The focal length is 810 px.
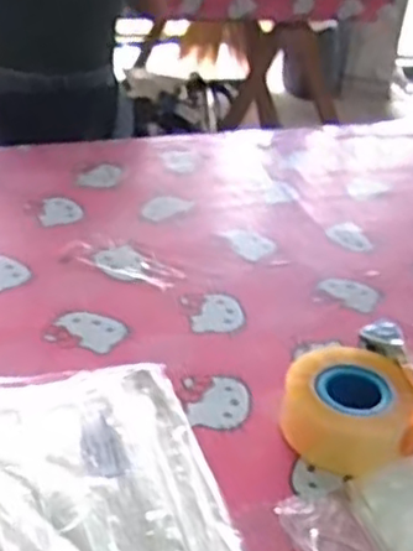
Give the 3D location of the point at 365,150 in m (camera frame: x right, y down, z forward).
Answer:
(0.273, -0.213, 1.403)

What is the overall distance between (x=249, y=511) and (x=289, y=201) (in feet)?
1.877

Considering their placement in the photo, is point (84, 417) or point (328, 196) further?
point (328, 196)

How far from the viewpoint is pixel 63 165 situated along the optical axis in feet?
3.979

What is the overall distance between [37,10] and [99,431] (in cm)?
111.6

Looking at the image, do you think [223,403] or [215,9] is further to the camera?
[215,9]

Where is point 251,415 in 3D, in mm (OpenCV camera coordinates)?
(44, 138, 785)

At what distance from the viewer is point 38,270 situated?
96.7 centimetres

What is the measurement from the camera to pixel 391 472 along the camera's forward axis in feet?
2.326

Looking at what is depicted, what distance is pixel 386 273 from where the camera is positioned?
103.8 cm

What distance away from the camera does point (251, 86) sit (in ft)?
7.767

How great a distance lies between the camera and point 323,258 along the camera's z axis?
1.057 m

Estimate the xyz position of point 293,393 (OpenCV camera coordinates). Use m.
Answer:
(0.083, 0.111, 0.756)

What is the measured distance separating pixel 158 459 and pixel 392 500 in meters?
0.207

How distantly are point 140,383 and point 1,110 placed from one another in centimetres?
104.0

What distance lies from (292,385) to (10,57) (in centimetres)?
114.7

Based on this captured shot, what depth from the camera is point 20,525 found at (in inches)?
23.84

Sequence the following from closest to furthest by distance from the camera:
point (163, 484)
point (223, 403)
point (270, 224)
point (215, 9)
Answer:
point (163, 484) < point (223, 403) < point (270, 224) < point (215, 9)

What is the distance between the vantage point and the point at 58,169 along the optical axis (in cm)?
119.7

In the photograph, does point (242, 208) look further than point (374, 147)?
No

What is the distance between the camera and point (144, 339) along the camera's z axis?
873 mm

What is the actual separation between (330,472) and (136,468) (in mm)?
188

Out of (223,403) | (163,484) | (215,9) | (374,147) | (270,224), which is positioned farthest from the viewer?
(215,9)
